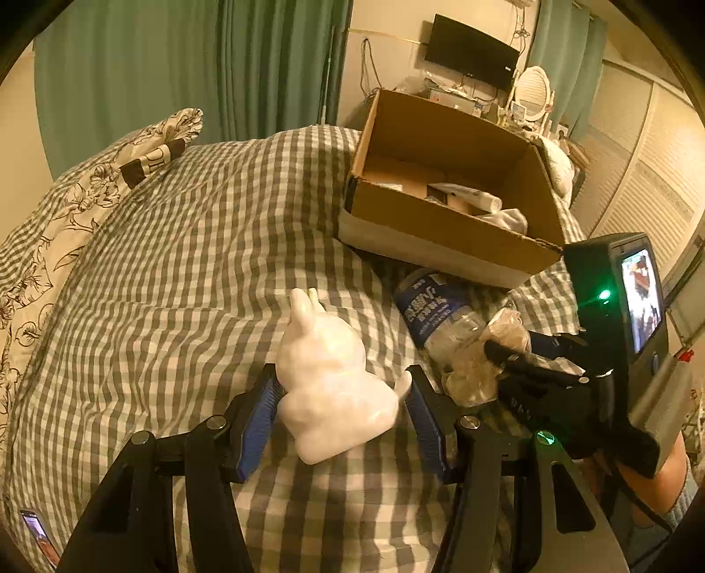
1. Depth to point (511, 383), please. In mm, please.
148
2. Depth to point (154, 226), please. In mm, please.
313
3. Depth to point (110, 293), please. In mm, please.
254
